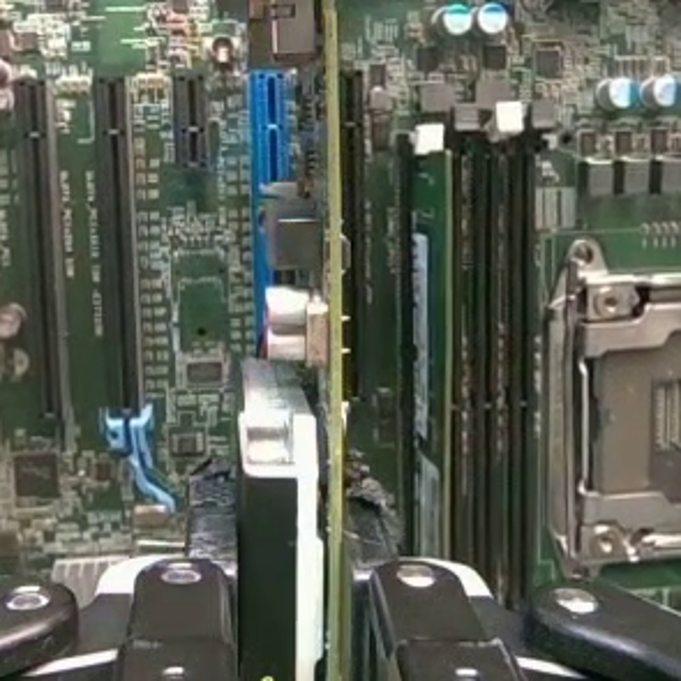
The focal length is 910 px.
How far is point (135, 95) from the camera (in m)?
0.242
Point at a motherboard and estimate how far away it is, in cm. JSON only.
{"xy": [652, 128], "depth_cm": 25.1}
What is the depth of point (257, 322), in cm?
25.0
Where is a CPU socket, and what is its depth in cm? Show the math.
Location: (672, 377)
Opposite edges: (674, 273), (674, 557)
Size in the image = 557 - 273 = 284 px
Physical size: about 8.3 cm
Distance from the camera = focal length * physical size / size in the image = 910 * 8.3 / 284 = 26.6 cm
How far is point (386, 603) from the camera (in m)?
0.102
